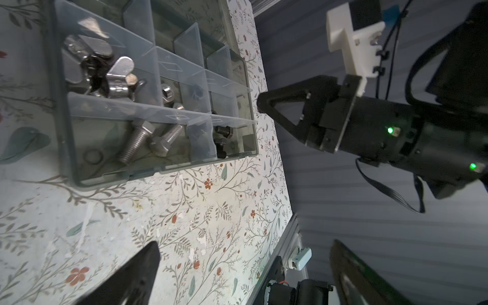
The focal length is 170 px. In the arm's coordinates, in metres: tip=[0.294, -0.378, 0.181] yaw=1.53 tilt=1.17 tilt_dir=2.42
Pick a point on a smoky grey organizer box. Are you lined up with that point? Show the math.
Smoky grey organizer box: pixel (94, 120)
Going straight down, the gripper lands at: (112, 235)
Offset right in the image ≈ -0.041 m
Offset up in the image ≈ 0.105 m
Image right, in the arm's axes = (cos(yaw), sin(yaw)) = (cos(1.53), sin(1.53)) = (0.041, 0.999)
Image up, in the arm's axes = (-sin(yaw), cos(yaw)) = (-0.999, 0.041)
Move = offset right × image right + offset up × image up = -0.041 × (0.041, 0.999) + 0.105 × (-0.999, 0.041) = (-0.107, -0.037) m
New position = tip + move = (0.294, -0.378) + (-0.107, -0.037) = (0.187, -0.415) m
Distance to move = √((-0.107)² + (-0.037)²) = 0.113 m
Lined up (within 0.02 m)? 0.113 ≥ 0.02, so no
